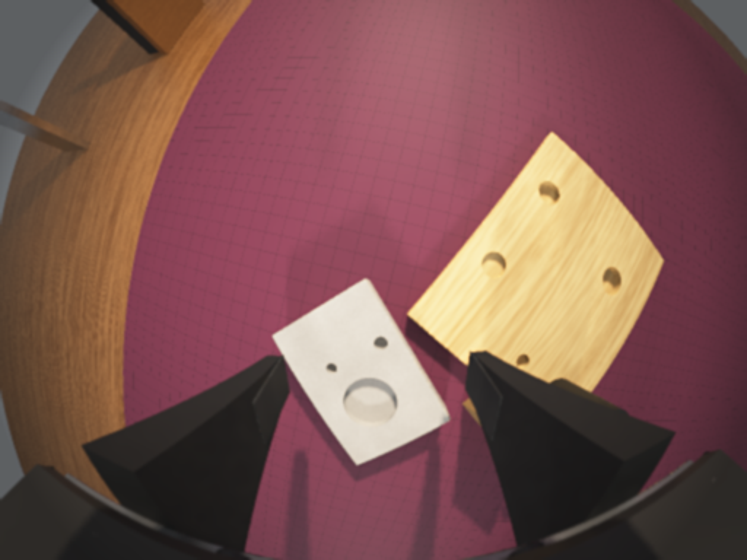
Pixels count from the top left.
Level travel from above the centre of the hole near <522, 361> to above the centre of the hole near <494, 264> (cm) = 5
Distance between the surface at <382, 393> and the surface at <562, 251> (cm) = 11
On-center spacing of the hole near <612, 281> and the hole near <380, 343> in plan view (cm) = 13
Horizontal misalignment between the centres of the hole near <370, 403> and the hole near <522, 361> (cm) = 8
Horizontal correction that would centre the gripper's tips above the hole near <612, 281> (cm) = 13
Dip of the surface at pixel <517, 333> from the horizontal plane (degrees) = 0
